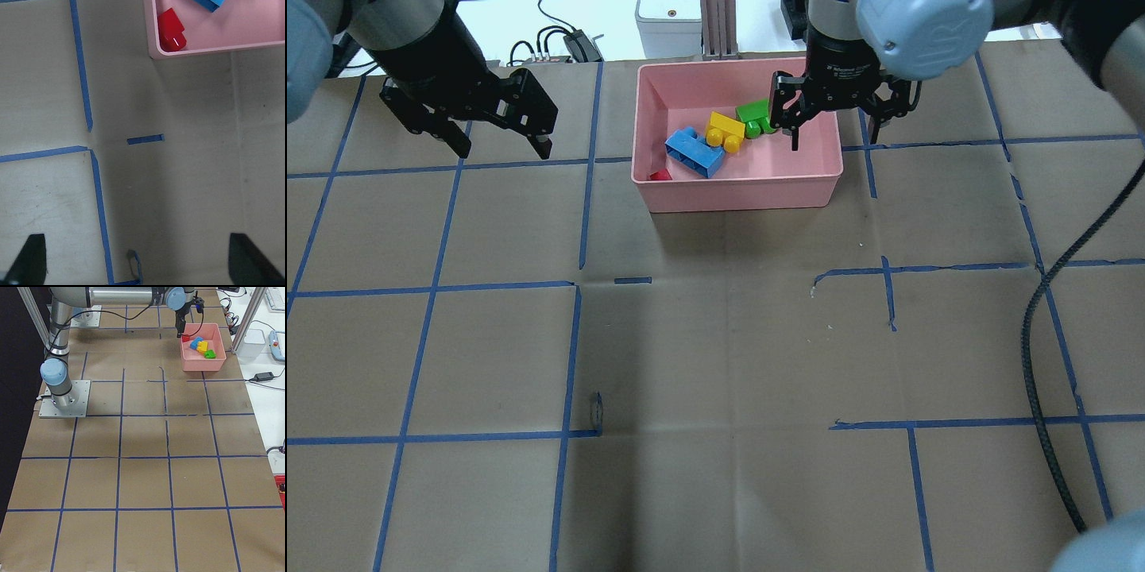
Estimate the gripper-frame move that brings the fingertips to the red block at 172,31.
Right 2.7 inches, up 6.7 inches, forward 12.0 inches.
